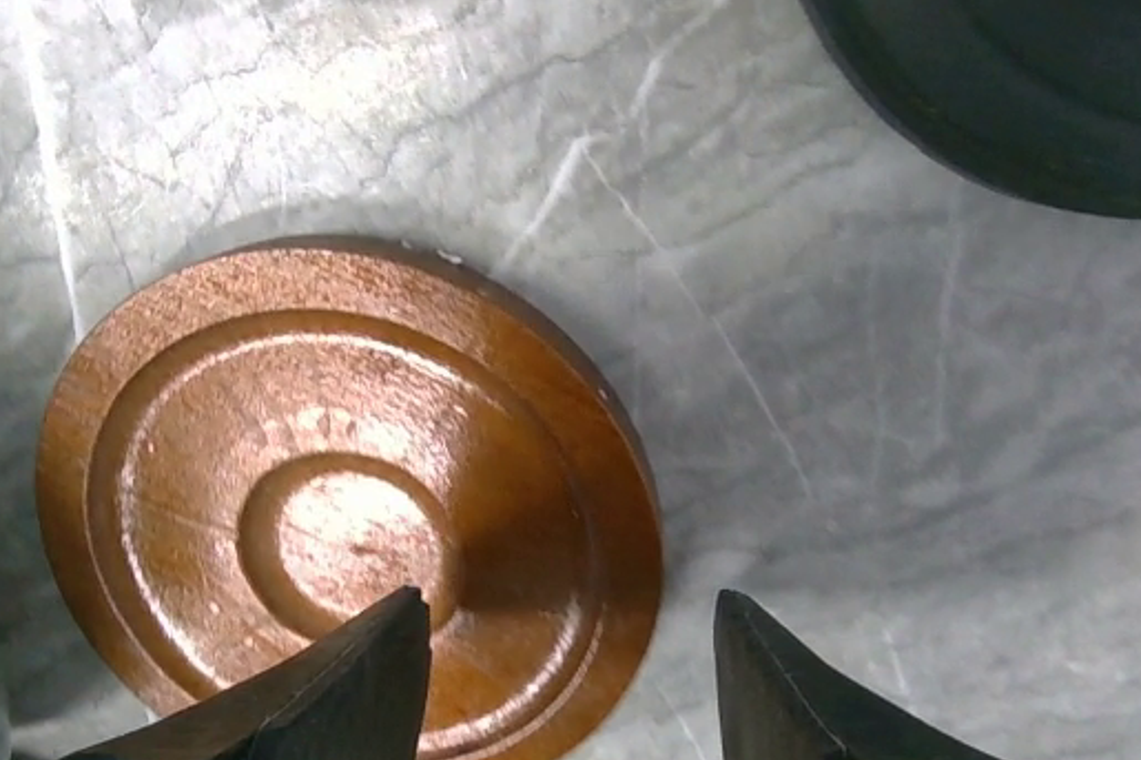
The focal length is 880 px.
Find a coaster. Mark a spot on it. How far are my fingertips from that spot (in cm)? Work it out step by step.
Where the fingertips would meet: pixel (570, 609), depth: about 14.9 cm
Coaster: pixel (297, 433), depth: about 14.4 cm
Forward = object depth - fingertip depth = 14.4 - 14.9 = -0.5 cm
Right of the fingertips: about -4.5 cm
Down from the fingertips: about -3.0 cm
Distance = sqrt(forward^2 + right^2 + down^2) = sqrt((-0.5)^2 + (-4.5)^2 + (-3.0)^2) = 5.4 cm
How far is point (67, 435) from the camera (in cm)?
14.7
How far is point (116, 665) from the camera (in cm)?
16.6
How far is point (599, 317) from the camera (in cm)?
14.0
